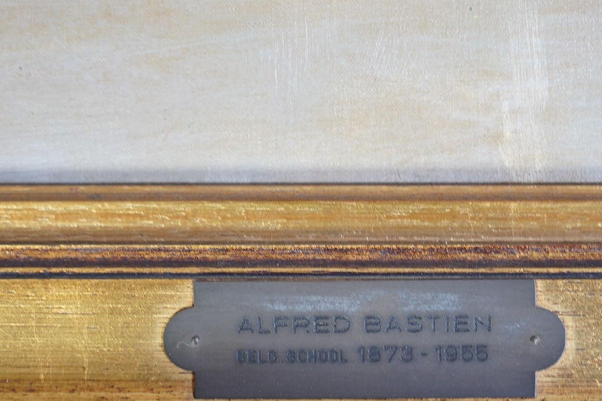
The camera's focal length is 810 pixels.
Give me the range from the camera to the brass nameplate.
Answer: 17.1 cm.
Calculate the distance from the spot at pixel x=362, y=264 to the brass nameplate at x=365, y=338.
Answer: 1.6 cm.
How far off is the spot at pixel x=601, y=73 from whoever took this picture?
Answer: 17.4 cm.
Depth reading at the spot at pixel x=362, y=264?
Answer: 17.0 cm.
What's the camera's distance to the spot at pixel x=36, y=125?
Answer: 17.6 cm.
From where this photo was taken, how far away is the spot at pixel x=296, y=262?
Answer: 16.9 cm.
